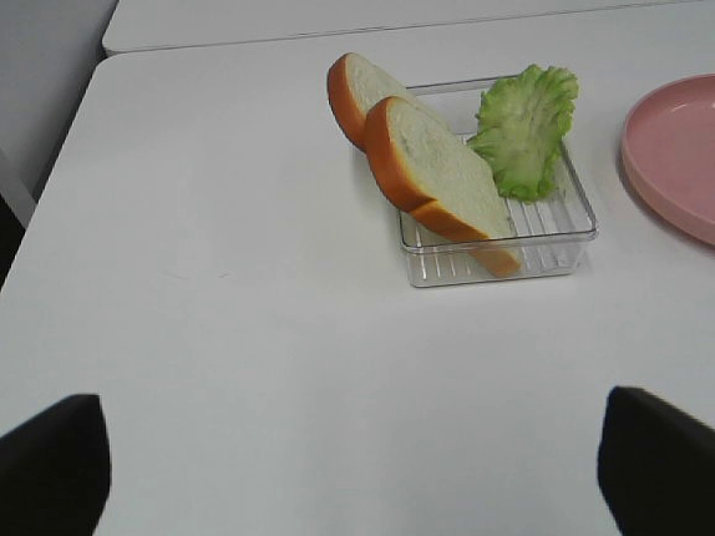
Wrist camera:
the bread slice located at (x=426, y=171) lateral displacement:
52 millimeters to the right.
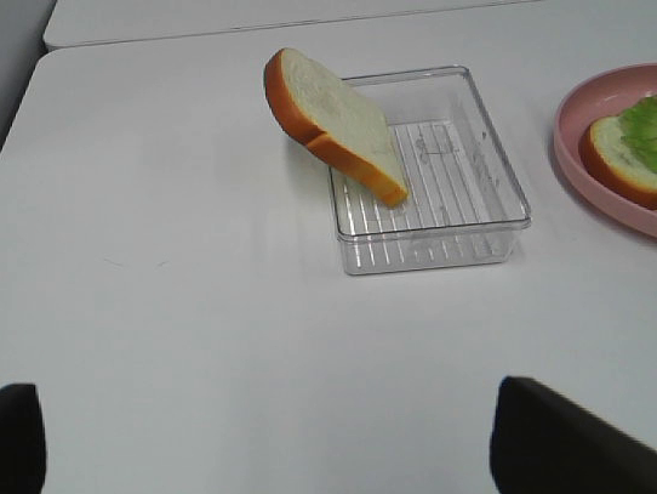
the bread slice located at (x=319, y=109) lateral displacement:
44 millimeters to the right.
